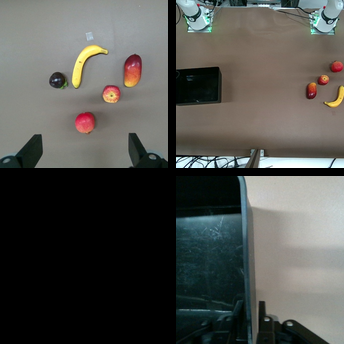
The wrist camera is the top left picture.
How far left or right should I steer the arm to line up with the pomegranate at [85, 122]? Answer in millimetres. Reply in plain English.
The lateral offset of the pomegranate at [85, 122] from the gripper fingertips is 28 mm left.

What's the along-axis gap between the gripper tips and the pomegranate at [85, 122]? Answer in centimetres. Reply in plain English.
Only counting the approach direction, the pomegranate at [85, 122] is forward of the fingertip plane by 37.1 cm.

